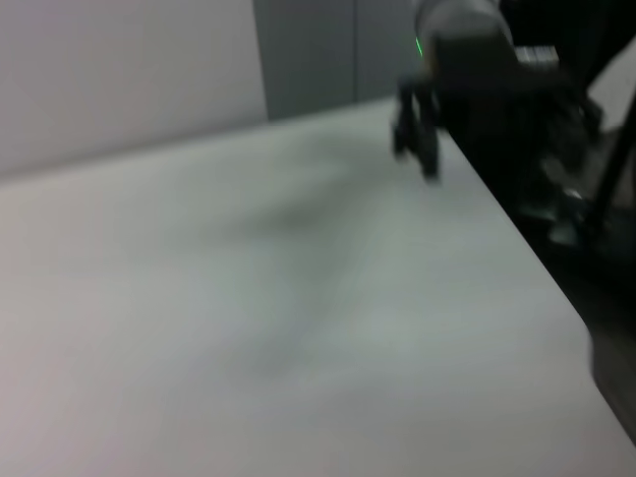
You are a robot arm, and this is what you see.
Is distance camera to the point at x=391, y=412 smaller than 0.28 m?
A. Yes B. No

B.

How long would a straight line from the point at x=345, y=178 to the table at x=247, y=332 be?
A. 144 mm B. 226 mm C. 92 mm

B.

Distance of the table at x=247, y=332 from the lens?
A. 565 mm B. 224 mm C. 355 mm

A.

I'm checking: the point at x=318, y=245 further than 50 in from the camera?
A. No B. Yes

A.

